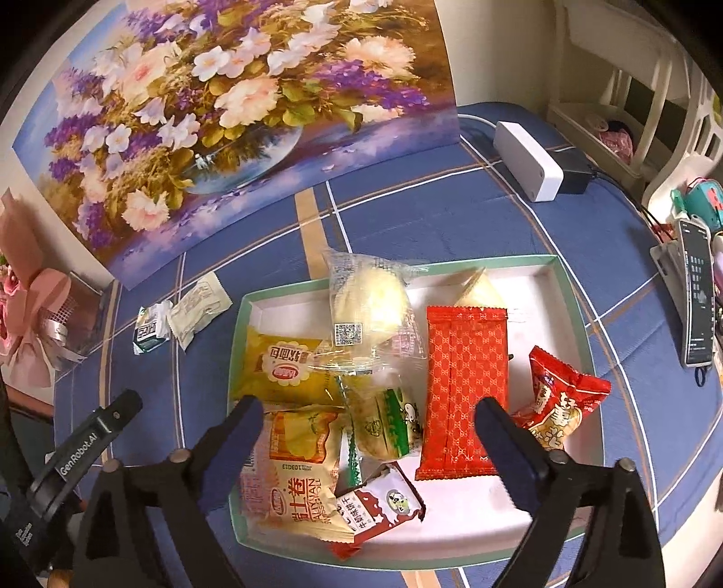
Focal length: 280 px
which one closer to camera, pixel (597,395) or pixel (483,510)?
Pixel (597,395)
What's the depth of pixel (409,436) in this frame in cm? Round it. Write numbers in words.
Seventeen centimetres
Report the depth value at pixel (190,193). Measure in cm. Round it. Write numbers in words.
Twenty-nine centimetres
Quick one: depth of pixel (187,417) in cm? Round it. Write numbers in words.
Twenty-five centimetres
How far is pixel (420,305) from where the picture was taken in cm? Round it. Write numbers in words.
Twenty-four centimetres
